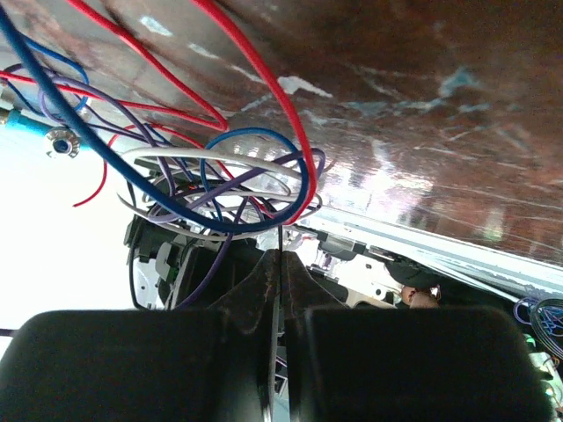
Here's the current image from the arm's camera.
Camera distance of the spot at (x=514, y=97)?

Estimated at 4.6 centimetres.

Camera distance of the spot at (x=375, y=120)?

Estimated at 7.0 centimetres.

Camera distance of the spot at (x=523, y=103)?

Estimated at 4.7 centimetres.

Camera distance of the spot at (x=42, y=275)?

Estimated at 69.0 centimetres.

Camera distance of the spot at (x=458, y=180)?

Estimated at 9.2 centimetres.

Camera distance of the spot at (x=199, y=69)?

Estimated at 7.4 centimetres.

